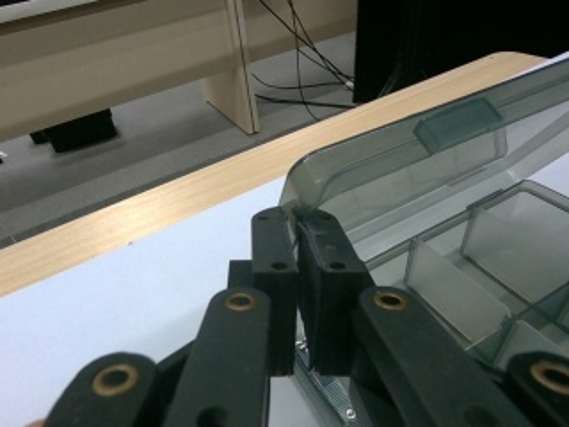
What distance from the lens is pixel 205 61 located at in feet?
4.969

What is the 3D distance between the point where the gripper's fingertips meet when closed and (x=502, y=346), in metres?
0.138

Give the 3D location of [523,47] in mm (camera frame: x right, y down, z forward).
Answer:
(674, -471, 1131)

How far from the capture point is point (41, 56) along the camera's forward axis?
119.4cm

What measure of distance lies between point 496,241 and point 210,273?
186 mm

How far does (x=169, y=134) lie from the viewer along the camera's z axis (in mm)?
1891

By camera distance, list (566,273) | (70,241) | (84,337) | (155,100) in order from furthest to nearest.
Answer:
1. (155,100)
2. (70,241)
3. (84,337)
4. (566,273)

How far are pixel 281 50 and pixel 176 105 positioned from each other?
78.4 centimetres

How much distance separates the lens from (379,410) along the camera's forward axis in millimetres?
64

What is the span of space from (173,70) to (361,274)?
1.568 meters

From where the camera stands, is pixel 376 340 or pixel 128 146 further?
pixel 128 146

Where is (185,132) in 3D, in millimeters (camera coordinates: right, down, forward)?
(-492, -401, 1885)

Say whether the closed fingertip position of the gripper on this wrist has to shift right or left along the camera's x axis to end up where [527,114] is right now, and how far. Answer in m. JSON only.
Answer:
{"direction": "right", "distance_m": 0.084}

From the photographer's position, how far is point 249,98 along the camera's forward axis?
1.684m

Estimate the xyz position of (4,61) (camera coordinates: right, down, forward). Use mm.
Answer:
(-878, -477, 1145)

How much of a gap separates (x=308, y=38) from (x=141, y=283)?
1613mm

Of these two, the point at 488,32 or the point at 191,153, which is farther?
the point at 191,153

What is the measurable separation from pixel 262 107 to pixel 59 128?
1000 mm

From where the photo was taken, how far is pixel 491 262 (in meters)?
0.244

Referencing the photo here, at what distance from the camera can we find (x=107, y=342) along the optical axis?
23.9 cm

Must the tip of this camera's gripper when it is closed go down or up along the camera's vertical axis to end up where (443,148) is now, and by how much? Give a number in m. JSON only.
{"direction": "up", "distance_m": 0.028}

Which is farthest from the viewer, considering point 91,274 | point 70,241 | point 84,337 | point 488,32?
point 488,32

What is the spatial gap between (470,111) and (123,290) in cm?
24.4

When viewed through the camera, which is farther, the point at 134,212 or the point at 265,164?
the point at 265,164

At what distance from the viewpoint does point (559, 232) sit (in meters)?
0.236

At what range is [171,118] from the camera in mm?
2034

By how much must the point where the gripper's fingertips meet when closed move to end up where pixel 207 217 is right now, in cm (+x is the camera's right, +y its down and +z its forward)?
(-6.9, -0.4, 21.3)
